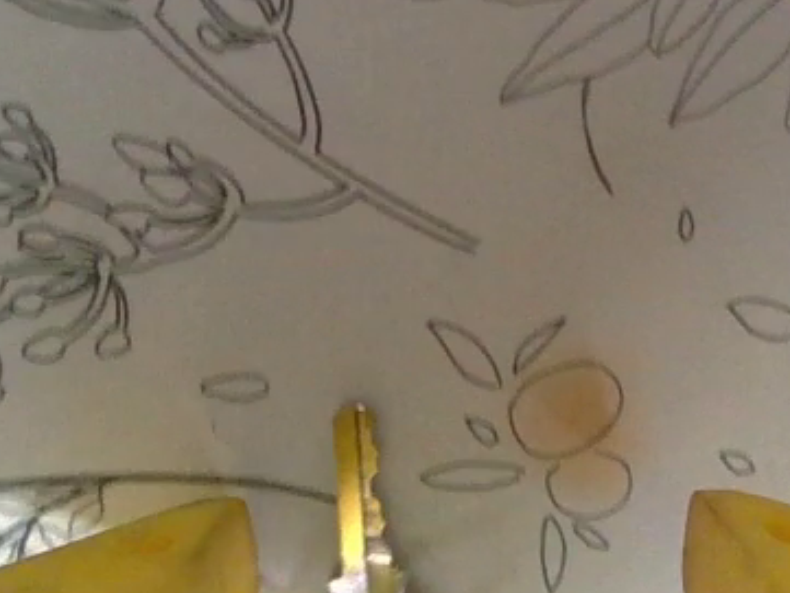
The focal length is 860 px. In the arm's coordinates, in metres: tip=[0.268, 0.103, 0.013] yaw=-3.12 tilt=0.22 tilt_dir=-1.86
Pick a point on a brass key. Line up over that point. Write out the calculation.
Brass key: pixel (357, 532)
Where the gripper would land: (470, 522)
Offset right in the image ≈ -0.013 m
Offset up in the image ≈ 0.000 m
Image right, in the arm's axes = (cos(yaw), sin(yaw)) = (cos(-3.12), sin(-3.12)) = (-1.000, -0.022)
Image up, in the arm's axes = (-sin(yaw), cos(yaw)) = (0.022, -1.000)
Move = offset right × image right + offset up × image up = -0.013 × (-1.000, -0.022) + 0.000 × (0.022, -1.000) = (0.013, 0.000) m
New position = tip + move = (0.268, 0.103) + (0.013, 0.000) = (0.281, 0.103) m
Distance to move = √(0.013² + 0.000²) = 0.013 m
Lined up before moving (within 0.02 m)? 0.013 < 0.02, so yes
